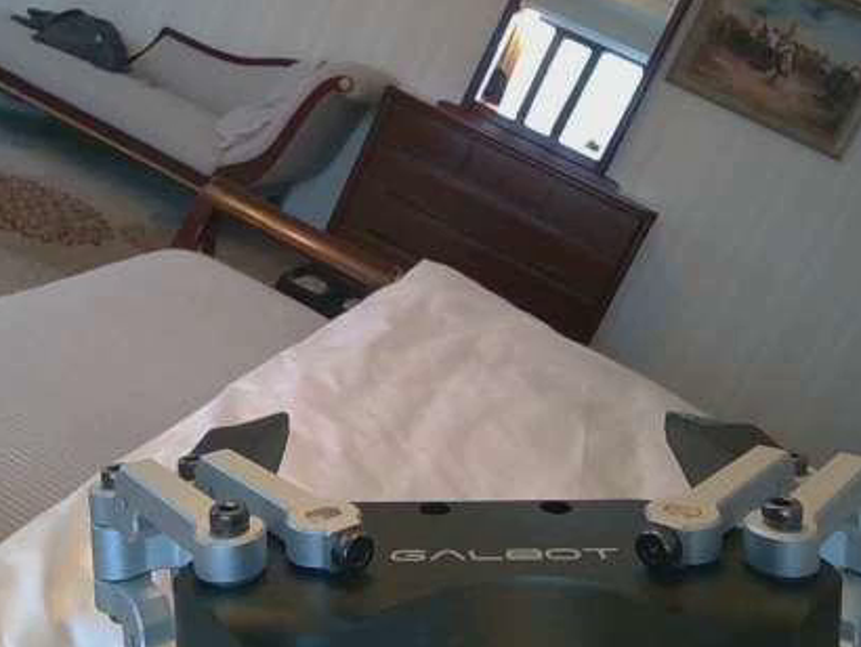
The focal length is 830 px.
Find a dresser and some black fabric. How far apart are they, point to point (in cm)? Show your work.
Dresser: pixel (446, 188), depth: about 325.5 cm
Black fabric: pixel (78, 34), depth: about 357.2 cm
Gap in the image plane: about 172.9 cm
Depth gap = 357.2 - 325.5 = 31.7 cm
Straight-line distance = sqrt(gap in the image plane^2 + depth gap^2) = sqrt(172.9^2 + 31.7^2) = 175.8 cm
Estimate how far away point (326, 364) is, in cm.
109.8
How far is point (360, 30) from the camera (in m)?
3.70
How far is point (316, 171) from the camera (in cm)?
358.6
